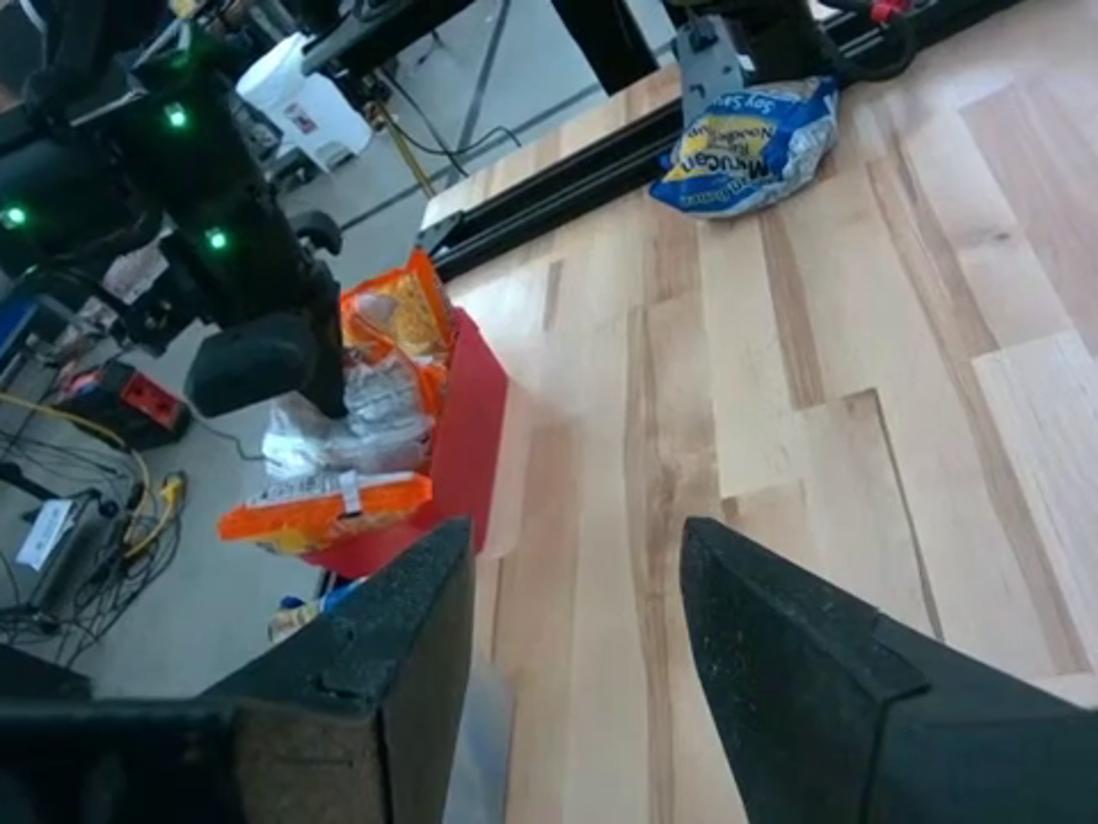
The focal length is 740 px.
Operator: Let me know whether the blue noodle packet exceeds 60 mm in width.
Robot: yes
